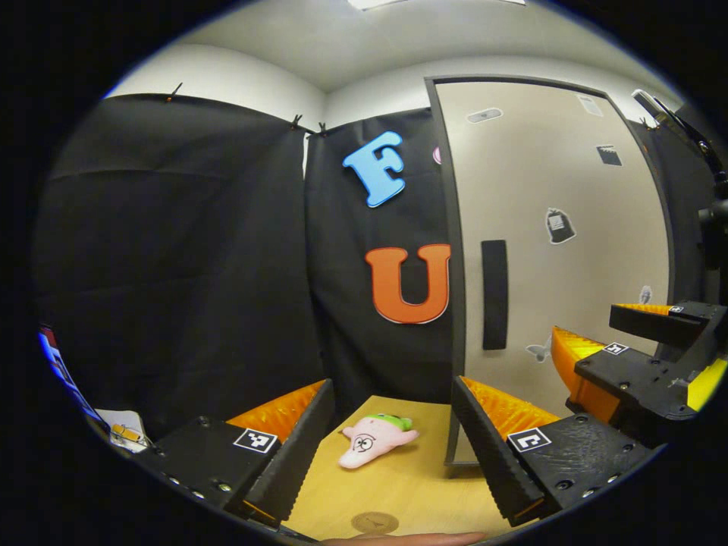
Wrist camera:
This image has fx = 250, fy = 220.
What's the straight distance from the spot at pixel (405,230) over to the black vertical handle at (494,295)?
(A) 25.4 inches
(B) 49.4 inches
(A) 25.4 inches
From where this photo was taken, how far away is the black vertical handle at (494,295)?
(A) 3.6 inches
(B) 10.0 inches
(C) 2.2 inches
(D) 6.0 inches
(B) 10.0 inches
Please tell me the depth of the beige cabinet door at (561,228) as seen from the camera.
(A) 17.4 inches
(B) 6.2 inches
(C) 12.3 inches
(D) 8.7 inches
(D) 8.7 inches
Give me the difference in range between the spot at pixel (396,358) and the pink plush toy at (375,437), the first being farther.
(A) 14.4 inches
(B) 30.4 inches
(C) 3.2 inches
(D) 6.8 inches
(A) 14.4 inches
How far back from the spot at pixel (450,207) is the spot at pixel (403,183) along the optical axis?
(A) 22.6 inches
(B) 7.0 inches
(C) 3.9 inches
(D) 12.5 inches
(A) 22.6 inches
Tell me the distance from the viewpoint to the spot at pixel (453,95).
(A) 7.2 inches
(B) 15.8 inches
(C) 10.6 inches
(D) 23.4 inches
(C) 10.6 inches
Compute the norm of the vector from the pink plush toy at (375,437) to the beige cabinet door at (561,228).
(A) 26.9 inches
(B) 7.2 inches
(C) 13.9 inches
(A) 26.9 inches
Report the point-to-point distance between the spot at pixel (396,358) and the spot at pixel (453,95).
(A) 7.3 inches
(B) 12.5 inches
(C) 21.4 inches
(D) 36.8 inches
(D) 36.8 inches
